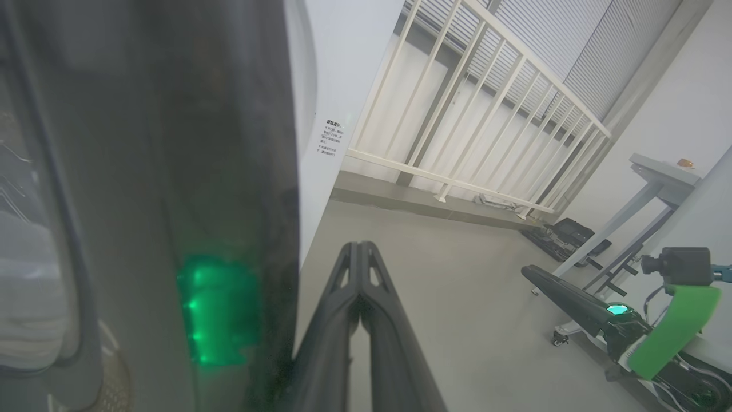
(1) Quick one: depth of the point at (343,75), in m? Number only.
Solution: 0.33
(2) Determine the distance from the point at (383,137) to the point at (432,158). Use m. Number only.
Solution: 0.31
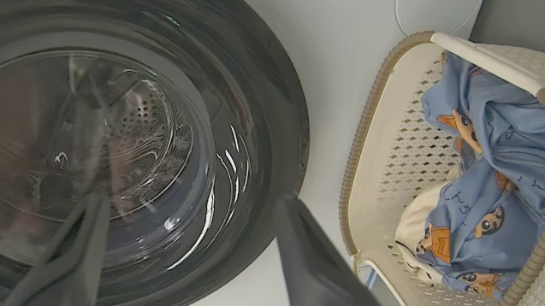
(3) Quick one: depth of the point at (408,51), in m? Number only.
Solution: 0.45
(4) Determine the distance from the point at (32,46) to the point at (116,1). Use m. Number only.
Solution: 0.10
